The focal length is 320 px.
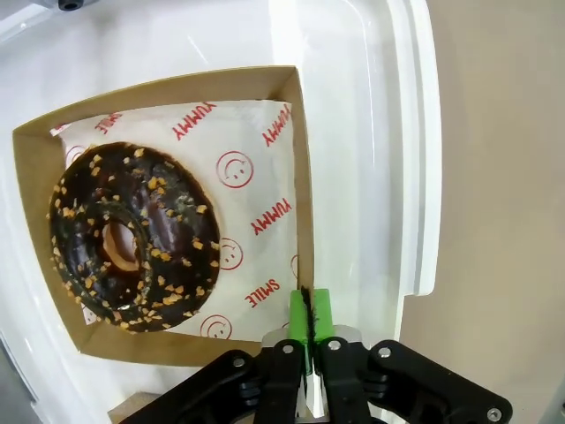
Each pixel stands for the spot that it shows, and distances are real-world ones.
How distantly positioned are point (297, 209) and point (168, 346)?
0.341ft

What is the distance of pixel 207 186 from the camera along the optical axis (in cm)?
15.0

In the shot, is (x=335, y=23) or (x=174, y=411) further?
(x=335, y=23)

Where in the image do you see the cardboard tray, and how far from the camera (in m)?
(305,177), 0.137 m

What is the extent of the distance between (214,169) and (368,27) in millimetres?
99

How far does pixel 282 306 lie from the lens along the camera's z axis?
171mm

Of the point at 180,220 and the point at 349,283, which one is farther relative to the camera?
the point at 349,283

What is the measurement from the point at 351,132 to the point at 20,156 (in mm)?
168

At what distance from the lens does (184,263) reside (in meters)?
0.127

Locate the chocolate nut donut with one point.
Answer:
[133, 239]

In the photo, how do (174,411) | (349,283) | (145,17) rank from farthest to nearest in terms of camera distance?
(349,283) > (145,17) > (174,411)

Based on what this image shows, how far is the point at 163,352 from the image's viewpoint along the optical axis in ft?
0.516

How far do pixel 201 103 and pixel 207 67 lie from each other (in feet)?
0.057

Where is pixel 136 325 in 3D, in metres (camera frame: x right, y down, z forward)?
(-0.070, 0.053, 0.137)

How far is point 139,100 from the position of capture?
0.421ft

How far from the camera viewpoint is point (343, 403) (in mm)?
73

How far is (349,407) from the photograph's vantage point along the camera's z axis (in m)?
0.071

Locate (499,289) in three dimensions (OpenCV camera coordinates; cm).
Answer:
(15.4, 5.2, 18.5)

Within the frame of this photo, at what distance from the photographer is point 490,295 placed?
7.29 inches
